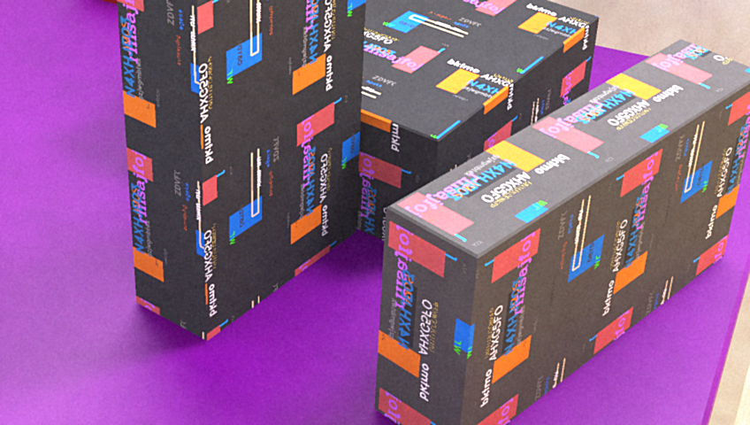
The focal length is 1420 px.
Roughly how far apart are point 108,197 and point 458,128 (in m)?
0.16

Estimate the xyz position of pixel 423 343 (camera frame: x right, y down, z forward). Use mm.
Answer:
(17, 45, 489)

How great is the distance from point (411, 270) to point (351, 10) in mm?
122

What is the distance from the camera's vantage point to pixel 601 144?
0.51 metres

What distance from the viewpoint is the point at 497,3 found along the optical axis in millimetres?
673

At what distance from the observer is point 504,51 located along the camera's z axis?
0.63 metres

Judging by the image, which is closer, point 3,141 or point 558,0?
point 3,141

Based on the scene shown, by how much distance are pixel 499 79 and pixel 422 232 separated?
0.16 meters

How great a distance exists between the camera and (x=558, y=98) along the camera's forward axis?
661 mm

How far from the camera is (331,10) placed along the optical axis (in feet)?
1.76

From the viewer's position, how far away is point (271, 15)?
0.51 metres

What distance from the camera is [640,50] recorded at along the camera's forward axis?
0.81 m

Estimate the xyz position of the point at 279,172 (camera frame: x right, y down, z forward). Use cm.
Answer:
(-3.7, -1.6, 55.0)

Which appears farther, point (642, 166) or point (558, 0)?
point (558, 0)

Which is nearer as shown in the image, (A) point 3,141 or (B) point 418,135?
(B) point 418,135

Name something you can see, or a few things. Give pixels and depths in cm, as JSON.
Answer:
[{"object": "box", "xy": [559, 240], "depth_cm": 49.0}]

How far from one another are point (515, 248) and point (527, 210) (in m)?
0.01

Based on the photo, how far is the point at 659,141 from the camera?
0.52m
